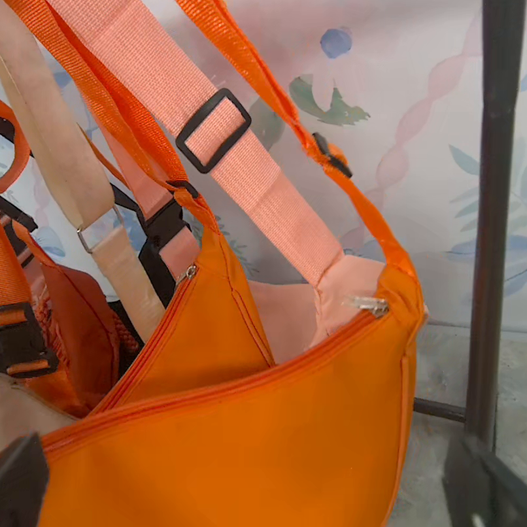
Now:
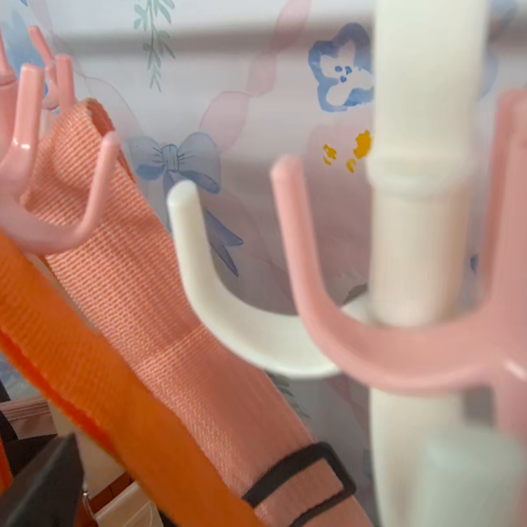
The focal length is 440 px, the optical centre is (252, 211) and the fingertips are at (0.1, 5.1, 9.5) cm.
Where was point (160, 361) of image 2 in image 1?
[106, 36]
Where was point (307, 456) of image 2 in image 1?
[214, 100]
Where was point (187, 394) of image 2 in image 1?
[128, 60]
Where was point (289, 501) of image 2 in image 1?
[206, 139]
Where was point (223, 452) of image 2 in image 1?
[158, 106]
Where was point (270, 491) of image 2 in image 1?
[191, 132]
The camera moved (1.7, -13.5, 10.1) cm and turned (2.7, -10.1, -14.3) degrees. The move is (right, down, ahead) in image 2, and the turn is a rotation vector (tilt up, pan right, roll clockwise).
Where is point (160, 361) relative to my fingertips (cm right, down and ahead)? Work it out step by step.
In image 1: (106, 36)
Lens distortion: small, but non-square pixels can throw off triangulation
Depth by eye ≈ 15.2 cm
Right of the camera ≈ -3.2 cm
Down from the camera ≈ 4.8 cm
Offset = (right, down, depth) - fingertips = (-3.2, 4.8, 15.2) - (0.1, 5.1, 9.5) = (-3.3, -0.3, 5.7) cm
Between the fingers? no
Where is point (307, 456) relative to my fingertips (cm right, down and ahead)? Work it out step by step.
In image 1: (214, 100)
Lens distortion: small, but non-square pixels can throw off triangulation
Depth by eye ≈ 16.7 cm
Right of the camera ≈ 2.1 cm
Down from the camera ≈ 8.7 cm
Offset = (right, down, depth) - fingertips = (2.1, 8.7, 16.7) - (0.1, 5.1, 9.5) = (2.0, 3.6, 7.2) cm
Between the fingers? no
